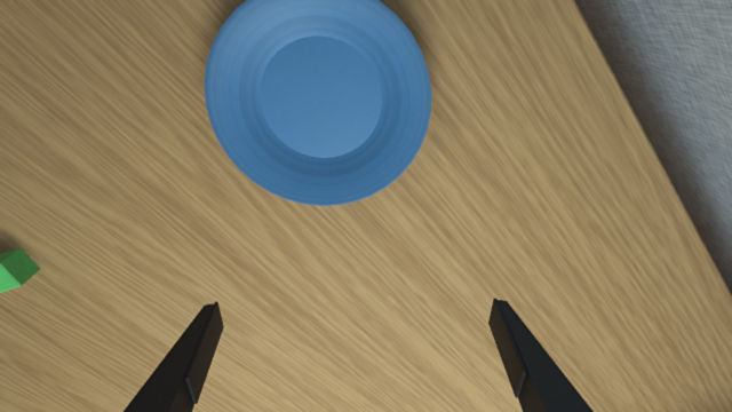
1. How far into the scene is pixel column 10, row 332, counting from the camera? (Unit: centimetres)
47.2 cm
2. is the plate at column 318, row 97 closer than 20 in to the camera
yes
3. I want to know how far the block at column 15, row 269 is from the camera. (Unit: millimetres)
402 mm
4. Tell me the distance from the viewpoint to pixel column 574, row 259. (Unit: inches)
16.2 in
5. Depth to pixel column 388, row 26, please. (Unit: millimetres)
295 mm
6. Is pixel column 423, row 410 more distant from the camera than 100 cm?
no
